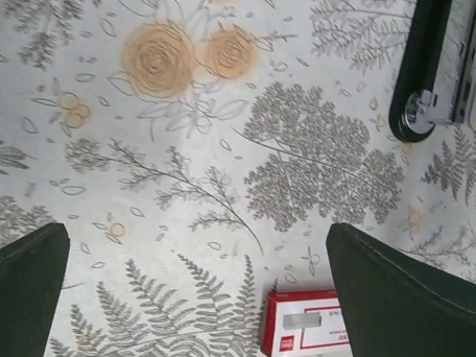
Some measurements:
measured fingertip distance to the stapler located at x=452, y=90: 0.208 meters.
